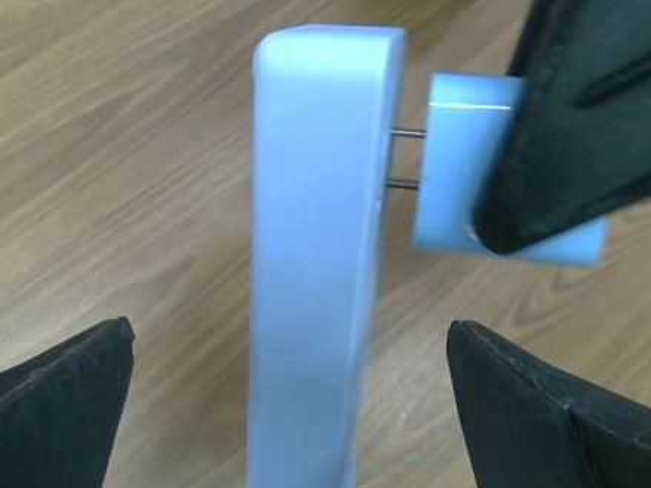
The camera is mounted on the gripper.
distance from camera to pixel (258, 420)? Answer in inches. 5.8 inches
Between pixel (352, 203) and pixel (390, 460), how much farther out is the latter? Answer in inches. 6.1 inches
Tell me the distance between pixel (206, 353) and pixel (390, 460). Answer in inches. 4.0 inches
Of pixel (555, 475) and pixel (169, 137), which sits deeper in the scene? pixel (169, 137)
Judging from the image, how far is pixel (258, 420) from pixel (352, 203)? Answer in inches. 2.5 inches
